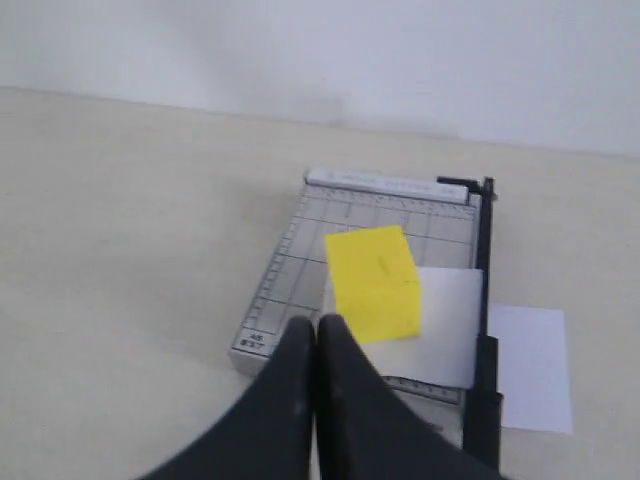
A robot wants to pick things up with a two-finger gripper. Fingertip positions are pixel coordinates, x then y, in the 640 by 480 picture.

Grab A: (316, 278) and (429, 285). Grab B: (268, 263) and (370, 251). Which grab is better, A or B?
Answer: A

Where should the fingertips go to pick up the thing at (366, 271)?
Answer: [[318, 294], [425, 277]]

